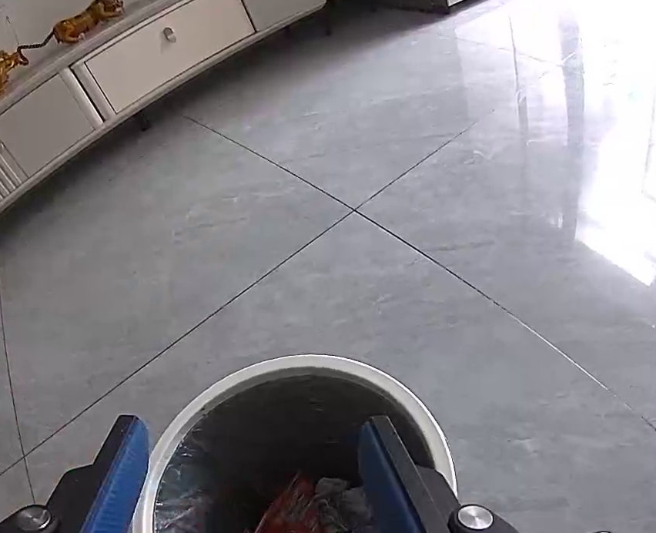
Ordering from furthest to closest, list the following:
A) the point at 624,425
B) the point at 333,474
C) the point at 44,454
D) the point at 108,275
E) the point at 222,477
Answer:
the point at 108,275, the point at 44,454, the point at 624,425, the point at 333,474, the point at 222,477

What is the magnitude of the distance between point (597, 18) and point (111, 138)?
1859 millimetres

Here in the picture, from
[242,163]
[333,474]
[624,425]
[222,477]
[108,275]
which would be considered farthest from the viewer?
[242,163]

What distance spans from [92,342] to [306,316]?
45.7 cm

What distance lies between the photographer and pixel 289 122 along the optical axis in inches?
49.68

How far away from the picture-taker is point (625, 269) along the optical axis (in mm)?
682

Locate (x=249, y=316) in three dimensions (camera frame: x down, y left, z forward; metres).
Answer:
(0.088, 0.137, 0.814)

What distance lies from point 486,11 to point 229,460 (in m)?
1.77

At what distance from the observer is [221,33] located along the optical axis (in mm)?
1442

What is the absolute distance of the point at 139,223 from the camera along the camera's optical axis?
112.3 centimetres

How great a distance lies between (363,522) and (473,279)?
1.459 ft

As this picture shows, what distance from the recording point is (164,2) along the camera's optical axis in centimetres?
127.4

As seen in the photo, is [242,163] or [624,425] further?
[242,163]

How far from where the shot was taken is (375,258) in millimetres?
835

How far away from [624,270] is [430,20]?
1.28 m

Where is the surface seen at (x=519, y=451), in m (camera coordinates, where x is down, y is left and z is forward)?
(0.228, -0.254, 0.541)

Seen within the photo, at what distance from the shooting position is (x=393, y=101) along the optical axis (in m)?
1.20

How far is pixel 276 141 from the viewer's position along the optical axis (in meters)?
1.21

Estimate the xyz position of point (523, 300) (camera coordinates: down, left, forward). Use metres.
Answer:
(0.047, -0.309, 0.698)

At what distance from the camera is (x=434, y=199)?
902 mm

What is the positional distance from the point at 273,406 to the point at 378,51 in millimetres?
1357

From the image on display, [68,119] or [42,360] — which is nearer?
[42,360]

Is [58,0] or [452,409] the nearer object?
[452,409]
